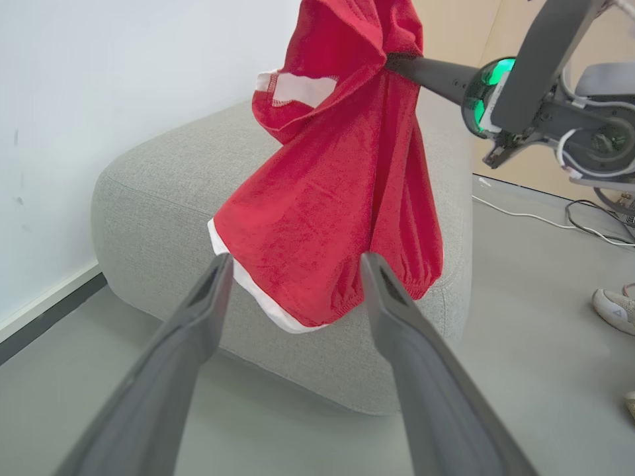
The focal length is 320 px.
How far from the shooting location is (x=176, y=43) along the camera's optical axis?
630 mm

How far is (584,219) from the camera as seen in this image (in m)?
1.211

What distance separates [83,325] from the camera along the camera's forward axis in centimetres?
55.1

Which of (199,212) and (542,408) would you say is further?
(542,408)

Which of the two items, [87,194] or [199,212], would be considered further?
[87,194]

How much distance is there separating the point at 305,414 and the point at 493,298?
0.558 m

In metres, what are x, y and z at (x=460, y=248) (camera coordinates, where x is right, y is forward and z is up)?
(0.178, 0.409, -0.013)

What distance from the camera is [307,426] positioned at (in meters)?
0.493

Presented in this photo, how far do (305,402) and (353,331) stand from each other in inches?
9.33

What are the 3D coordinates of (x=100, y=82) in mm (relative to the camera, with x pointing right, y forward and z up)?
(-361, 509, 261)

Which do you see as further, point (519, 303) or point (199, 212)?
point (519, 303)

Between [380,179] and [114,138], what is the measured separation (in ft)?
1.734

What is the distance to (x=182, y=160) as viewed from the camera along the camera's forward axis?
1.433 feet

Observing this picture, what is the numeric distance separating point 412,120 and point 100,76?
52.7 cm

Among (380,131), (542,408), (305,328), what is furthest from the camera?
(542,408)

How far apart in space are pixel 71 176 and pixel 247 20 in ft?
1.971

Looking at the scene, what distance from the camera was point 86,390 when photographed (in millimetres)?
467

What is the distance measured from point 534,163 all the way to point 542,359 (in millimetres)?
891

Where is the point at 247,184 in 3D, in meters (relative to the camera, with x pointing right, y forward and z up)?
(-0.062, 0.287, 0.049)

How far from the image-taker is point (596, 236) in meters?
1.131

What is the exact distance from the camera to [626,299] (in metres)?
0.811

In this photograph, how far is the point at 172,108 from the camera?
2.217 ft

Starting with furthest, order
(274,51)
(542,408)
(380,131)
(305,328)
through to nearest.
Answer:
(274,51)
(542,408)
(305,328)
(380,131)
